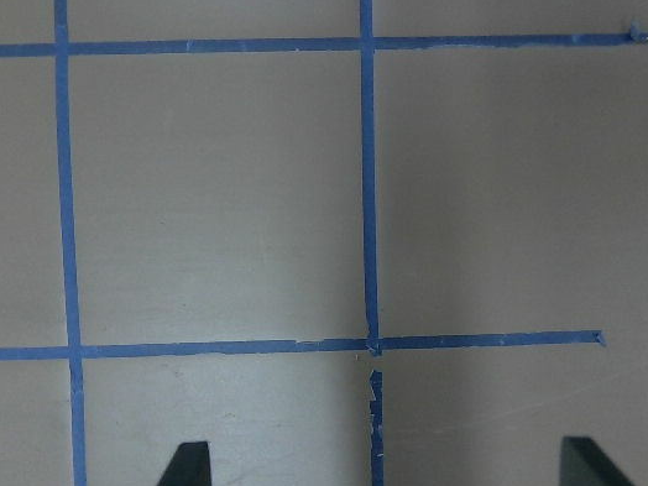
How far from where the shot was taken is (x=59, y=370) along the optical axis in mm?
468

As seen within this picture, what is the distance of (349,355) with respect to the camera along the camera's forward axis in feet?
1.52

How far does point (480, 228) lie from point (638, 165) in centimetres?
13.8

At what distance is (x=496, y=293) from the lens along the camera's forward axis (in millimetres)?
461

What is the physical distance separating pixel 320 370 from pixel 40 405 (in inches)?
9.02

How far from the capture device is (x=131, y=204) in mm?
461

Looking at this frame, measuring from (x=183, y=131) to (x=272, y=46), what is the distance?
0.10 metres

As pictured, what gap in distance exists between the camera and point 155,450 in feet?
1.54

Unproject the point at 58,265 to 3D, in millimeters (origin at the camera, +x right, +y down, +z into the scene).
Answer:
(-212, 18, 464)

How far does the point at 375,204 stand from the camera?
0.46 metres

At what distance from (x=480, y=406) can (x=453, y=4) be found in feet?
1.06

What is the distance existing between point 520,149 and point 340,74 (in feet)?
0.51

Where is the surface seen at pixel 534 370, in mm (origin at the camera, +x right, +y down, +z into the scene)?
(173, 104, 464)

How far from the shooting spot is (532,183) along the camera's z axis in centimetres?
45.7

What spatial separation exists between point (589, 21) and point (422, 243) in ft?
0.72

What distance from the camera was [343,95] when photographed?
1.492 feet

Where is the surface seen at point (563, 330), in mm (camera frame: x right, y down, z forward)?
(196, 72, 462)

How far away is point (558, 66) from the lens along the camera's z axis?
17.80 inches
